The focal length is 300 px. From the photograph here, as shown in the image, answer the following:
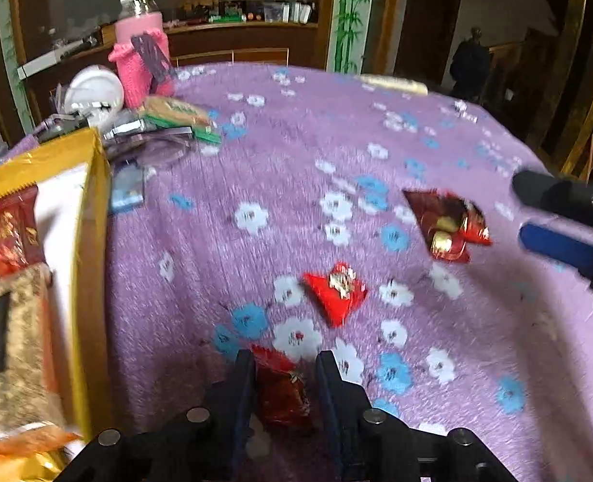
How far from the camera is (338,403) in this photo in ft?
0.257

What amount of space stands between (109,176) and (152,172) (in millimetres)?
39

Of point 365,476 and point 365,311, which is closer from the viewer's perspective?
point 365,476

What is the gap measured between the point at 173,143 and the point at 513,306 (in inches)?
12.52

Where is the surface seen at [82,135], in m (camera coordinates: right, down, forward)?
(-0.180, -0.098, 0.195)

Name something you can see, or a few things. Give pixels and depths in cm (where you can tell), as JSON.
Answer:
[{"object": "small red candy", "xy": [283, 394], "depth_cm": 11.1}, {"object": "white round container", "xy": [92, 91], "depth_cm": 27.7}, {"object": "pink sleeved bottle", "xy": [140, 51], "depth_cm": 26.5}, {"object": "red packet", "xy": [12, 233]}, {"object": "tan cracker pack", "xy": [3, 354]}, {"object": "purple flowered tablecloth", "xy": [288, 151], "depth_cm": 27.2}]

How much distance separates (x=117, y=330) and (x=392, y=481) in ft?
0.489

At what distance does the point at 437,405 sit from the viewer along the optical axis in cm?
12.2

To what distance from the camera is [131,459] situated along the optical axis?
52 millimetres

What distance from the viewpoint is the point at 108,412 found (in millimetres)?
87

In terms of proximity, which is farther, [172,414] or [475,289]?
[475,289]

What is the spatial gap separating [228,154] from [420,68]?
15.308 feet

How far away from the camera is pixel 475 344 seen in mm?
148

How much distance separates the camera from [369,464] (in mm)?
56

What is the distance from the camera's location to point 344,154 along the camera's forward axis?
0.924 ft

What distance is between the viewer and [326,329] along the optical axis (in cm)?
14.6

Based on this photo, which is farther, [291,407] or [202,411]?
[291,407]

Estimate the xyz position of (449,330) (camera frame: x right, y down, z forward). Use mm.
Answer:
(92, 50, 154)
